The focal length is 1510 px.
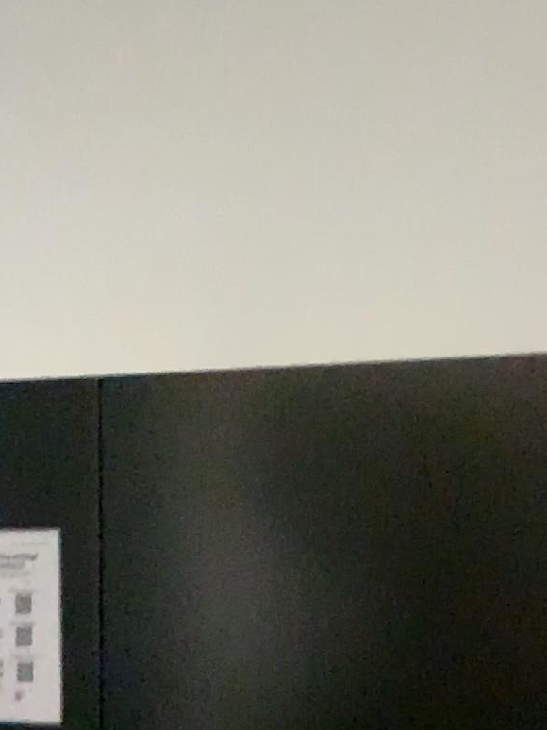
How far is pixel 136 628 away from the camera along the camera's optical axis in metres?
1.63

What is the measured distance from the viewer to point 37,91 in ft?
7.16

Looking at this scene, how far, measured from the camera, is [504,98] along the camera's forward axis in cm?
183

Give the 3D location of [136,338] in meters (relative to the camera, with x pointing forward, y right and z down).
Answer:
(2.06, -0.18, -0.04)

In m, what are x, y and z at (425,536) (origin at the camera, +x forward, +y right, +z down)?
(1.47, 0.15, 0.17)

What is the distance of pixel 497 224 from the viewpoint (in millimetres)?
1829

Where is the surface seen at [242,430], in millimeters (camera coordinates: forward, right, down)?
(1581, -32, 69)

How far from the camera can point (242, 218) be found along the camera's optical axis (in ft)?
6.57

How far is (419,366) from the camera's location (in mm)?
1516

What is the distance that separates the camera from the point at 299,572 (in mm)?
1541

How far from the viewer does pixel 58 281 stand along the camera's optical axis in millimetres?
2138

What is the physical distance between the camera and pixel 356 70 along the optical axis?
1.94 m
